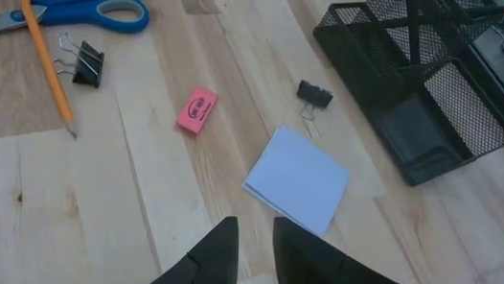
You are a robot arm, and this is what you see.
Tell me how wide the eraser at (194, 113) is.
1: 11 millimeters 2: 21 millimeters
2
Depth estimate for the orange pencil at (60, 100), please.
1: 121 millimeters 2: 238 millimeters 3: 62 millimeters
2
